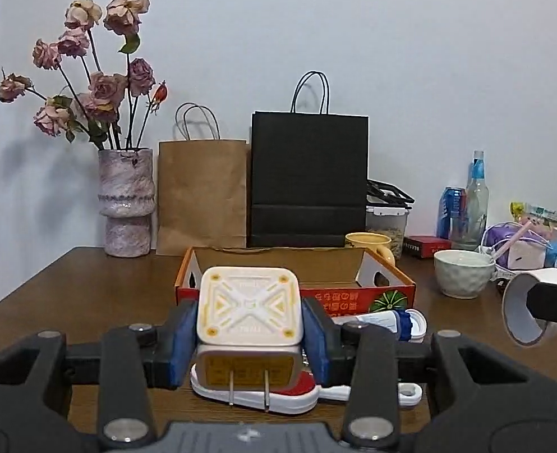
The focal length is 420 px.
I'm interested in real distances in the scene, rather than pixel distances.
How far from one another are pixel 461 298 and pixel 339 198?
34.8 cm

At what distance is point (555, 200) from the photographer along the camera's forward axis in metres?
1.10

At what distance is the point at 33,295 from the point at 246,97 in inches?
25.35

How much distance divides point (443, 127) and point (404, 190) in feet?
0.66

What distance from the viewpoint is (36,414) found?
5.8 cm

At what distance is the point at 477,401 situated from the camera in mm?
66

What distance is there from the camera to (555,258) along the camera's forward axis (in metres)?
0.80

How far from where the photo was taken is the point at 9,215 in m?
0.96

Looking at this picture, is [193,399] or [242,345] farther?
[193,399]

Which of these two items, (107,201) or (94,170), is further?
(94,170)

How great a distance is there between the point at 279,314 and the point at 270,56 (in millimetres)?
920

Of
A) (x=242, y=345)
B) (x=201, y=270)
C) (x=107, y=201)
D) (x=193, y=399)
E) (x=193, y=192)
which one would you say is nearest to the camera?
(x=242, y=345)

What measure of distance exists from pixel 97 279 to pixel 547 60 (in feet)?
4.42

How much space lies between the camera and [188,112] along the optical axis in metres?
0.95

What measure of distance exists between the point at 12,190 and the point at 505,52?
1.42 meters

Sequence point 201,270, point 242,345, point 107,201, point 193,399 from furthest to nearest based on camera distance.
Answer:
point 107,201 → point 201,270 → point 193,399 → point 242,345

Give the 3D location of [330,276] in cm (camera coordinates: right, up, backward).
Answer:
(9.8, -9.4, -78.5)

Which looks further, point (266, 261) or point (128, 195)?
point (128, 195)

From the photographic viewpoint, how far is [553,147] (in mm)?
1070

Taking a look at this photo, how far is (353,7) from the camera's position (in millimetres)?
941

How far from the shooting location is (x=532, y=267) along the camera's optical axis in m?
0.79

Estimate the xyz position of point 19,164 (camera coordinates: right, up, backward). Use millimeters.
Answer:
(-671, 155, -935)

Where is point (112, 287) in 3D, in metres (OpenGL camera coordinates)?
(-0.297, -0.112, -0.710)
